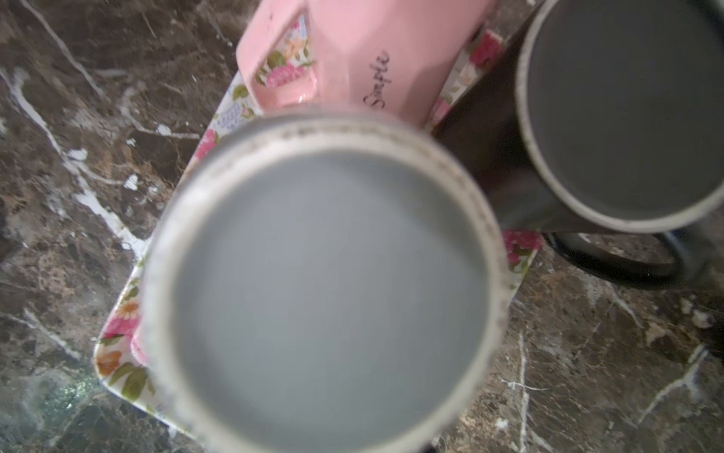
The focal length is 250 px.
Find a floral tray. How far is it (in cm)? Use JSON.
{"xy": [119, 359], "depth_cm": 16.1}
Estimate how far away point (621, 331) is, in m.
0.180
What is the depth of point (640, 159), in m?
0.078
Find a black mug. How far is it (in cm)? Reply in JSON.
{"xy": [584, 134], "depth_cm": 7.7}
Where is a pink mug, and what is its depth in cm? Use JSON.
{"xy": [385, 46], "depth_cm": 8.4}
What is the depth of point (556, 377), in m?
0.179
